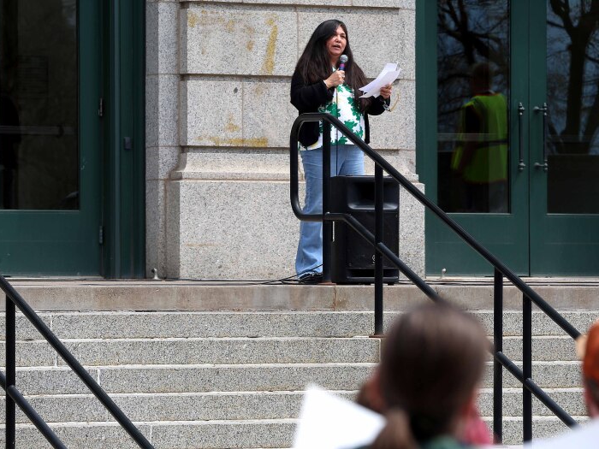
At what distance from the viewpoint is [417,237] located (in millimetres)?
18322

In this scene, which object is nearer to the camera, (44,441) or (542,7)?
(44,441)

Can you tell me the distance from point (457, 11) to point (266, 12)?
2.42 metres

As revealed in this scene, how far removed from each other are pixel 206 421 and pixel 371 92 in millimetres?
2848

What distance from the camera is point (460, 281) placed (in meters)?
17.2

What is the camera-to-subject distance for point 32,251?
18405 millimetres

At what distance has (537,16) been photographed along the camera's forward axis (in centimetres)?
2003

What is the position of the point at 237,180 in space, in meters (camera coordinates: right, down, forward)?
(-0.48, -0.34, 17.68)

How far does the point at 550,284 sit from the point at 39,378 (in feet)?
15.9

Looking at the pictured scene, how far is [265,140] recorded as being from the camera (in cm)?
1797

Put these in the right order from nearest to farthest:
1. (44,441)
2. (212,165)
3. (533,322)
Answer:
(44,441)
(533,322)
(212,165)

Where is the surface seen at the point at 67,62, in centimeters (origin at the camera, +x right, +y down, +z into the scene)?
(-189, -132, 1868)

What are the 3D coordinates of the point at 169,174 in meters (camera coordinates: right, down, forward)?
(-1.02, -0.40, 18.15)

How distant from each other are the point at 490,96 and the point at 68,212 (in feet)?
12.8

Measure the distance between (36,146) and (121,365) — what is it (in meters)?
6.14

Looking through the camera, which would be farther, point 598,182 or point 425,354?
point 598,182

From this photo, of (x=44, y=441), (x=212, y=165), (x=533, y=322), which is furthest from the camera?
(x=212, y=165)

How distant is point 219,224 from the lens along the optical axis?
17583 mm

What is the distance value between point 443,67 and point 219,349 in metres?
7.43

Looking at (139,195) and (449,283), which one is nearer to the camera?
(449,283)

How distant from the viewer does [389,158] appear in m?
18.5

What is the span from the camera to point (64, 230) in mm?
18591

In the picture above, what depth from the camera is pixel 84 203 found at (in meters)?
18.7
